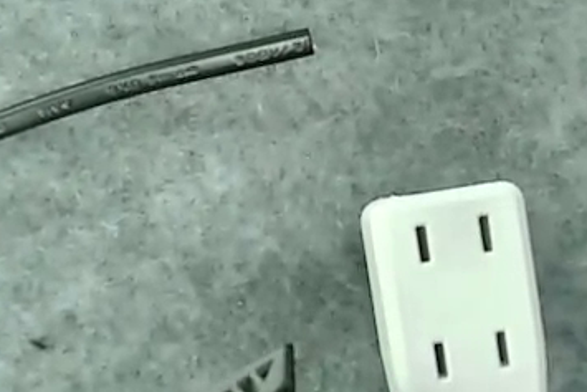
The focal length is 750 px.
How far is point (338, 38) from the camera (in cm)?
16.6
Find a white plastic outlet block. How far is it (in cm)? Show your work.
Position in the image: (448, 320)
Edge pixels: (379, 344), (541, 320)
Apparent size = √((541 - 379)² + (344 - 320)²) = 164 px
Real size ≈ 3.1 cm
Distance = focal length · real size / apparent size = 750 · 3.1 / 164 = 14.2 cm
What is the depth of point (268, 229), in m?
0.158
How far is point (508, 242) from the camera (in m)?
0.141
